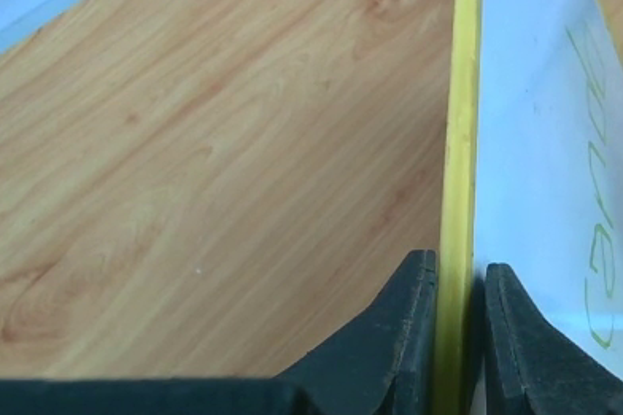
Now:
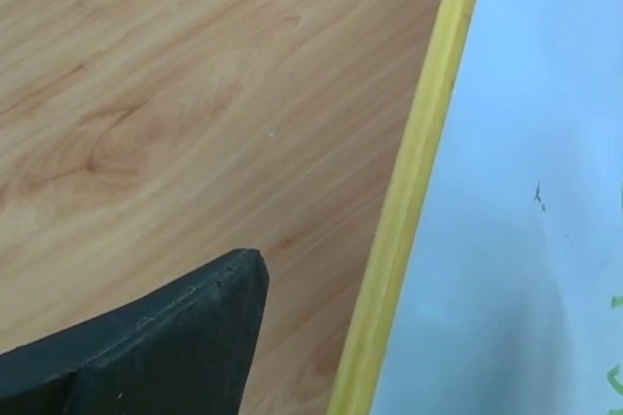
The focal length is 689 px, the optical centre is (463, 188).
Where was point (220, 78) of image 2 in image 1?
[137, 221]
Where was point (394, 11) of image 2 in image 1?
[305, 129]
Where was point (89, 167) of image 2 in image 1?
[6, 337]
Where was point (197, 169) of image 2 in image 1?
[125, 319]
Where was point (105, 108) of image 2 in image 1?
[17, 272]
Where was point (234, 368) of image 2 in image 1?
on the gripper
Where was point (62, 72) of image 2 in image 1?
out of view
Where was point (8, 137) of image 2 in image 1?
out of view
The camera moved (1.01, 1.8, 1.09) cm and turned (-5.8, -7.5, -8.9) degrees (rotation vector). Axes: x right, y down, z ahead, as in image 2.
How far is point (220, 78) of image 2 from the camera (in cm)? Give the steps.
In image 1: (137, 221)
Lens distortion: small
With the camera's turn undone = (137, 221) rotated by (5.8, 7.5, 8.9) degrees = (244, 110)
Parallax in y = 110 - 78 = 32 px
Pixels from centre = 110 - 188 = -78 px
Depth = (focal length × move down - pixels from centre × move ahead) / parallax = (689 × 1.8 - (-78) × 1.09) / 32 = (1240.2 - (-85.02)) / 32 = 1325.22 / 32 = 41.4 cm
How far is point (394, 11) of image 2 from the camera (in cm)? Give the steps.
In image 1: (305, 129)
Lens distortion: small
With the camera's turn undone = (305, 129) rotated by (5.8, 7.5, 8.9) degrees = (412, 43)
Parallax in y = 43 - 11 = 32 px
Pixels from centre = 43 - 188 = -145 px
Depth = (focal length × move down - pixels from centre × move ahead) / parallax = (689 × 1.8 - (-145) × 1.09) / 32 = (1240.2 - (-158.05)) / 32 = 1398.25 / 32 = 43.7 cm
